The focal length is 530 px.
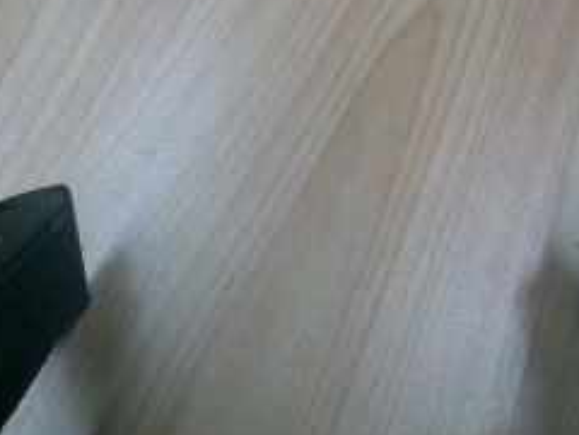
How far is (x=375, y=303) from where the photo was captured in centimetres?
9.8

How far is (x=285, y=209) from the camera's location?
4.14 inches

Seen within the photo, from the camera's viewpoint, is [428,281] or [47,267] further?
[428,281]

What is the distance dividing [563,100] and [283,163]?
0.209 feet

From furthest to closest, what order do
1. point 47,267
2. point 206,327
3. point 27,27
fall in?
point 27,27 > point 206,327 > point 47,267

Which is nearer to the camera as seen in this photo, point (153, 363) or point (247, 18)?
point (153, 363)

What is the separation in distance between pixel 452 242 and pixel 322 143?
0.033 meters

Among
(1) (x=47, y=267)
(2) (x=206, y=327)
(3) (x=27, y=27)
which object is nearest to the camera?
(1) (x=47, y=267)

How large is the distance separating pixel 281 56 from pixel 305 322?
0.197ft

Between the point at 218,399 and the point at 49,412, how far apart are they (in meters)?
0.029

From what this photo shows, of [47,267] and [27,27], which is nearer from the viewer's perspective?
[47,267]

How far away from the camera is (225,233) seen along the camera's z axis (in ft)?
0.339

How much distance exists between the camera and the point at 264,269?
101mm

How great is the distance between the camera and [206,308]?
9.8 cm

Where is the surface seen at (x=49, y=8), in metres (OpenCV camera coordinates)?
(-0.057, -0.050, 0.125)

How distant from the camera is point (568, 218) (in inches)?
4.08

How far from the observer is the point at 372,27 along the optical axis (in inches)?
4.78

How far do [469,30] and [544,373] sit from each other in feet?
0.253

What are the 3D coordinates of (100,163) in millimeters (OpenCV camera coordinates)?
(-39, -11, 109)

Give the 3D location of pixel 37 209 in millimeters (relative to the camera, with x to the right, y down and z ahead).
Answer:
(-36, -1, 75)

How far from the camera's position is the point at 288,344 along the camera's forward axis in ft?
0.314

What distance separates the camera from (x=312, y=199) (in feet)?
0.347

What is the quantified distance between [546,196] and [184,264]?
0.242 ft
